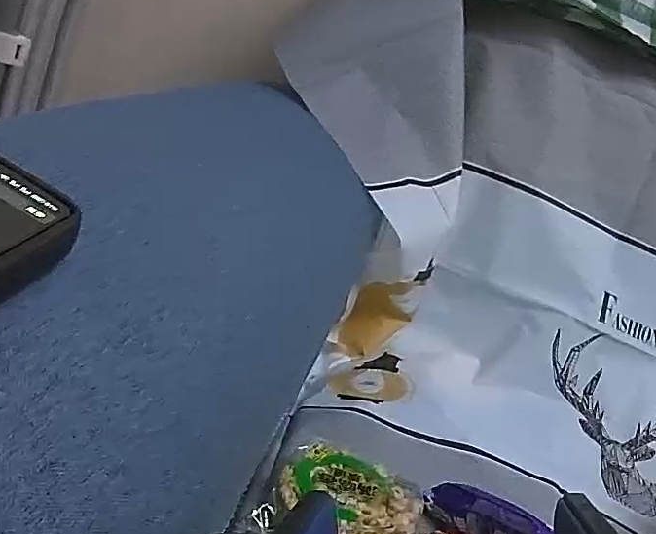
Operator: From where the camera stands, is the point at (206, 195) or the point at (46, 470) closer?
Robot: the point at (46, 470)
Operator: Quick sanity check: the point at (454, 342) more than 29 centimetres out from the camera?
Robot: yes
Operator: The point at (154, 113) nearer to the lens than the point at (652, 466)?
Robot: yes
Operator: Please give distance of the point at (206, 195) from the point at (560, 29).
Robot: about 43.4 centimetres
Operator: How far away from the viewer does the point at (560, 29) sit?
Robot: about 61.0 centimetres
